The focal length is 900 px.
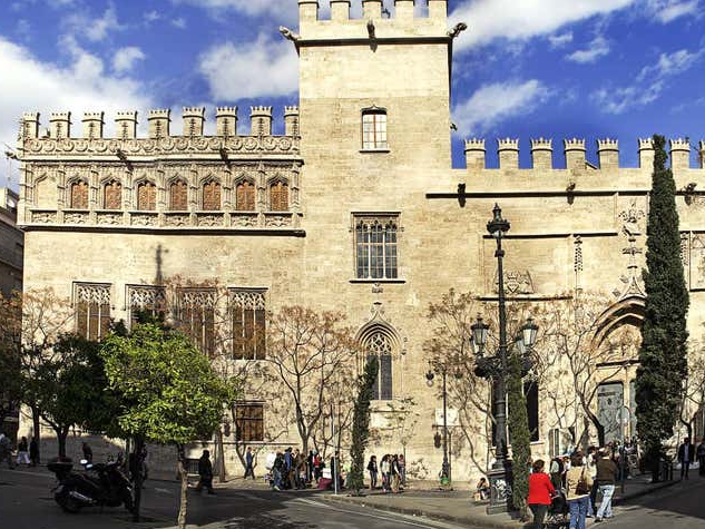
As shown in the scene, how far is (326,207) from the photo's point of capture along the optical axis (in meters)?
35.4

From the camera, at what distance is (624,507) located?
20792 mm

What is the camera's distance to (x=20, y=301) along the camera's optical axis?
33.9 metres

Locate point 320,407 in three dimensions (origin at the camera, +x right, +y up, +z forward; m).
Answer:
(-1.21, -5.33, 33.53)

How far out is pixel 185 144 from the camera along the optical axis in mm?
35636

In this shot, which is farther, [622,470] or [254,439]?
[254,439]

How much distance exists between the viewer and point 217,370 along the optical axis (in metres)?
33.4

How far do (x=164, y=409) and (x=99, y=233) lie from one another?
2158 centimetres

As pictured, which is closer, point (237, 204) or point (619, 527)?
point (619, 527)

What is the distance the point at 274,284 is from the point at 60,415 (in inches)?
626

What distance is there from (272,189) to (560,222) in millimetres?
11464

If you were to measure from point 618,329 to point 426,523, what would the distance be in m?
17.9

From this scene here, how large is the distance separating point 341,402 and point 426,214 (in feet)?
26.4

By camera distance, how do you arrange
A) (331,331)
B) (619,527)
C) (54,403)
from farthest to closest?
(331,331)
(54,403)
(619,527)

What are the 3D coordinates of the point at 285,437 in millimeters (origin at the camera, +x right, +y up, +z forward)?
(-2494, -6450, 33531)

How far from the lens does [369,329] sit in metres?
34.6

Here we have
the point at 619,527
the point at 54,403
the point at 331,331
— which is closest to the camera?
the point at 619,527

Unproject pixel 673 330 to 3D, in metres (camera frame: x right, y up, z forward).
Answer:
(10.93, -2.24, 30.16)

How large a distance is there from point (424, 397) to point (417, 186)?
8261 mm

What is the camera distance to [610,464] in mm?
18014

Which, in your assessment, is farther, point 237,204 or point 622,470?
point 237,204

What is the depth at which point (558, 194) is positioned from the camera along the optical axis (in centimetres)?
3507

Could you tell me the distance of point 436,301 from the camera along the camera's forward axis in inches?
1352
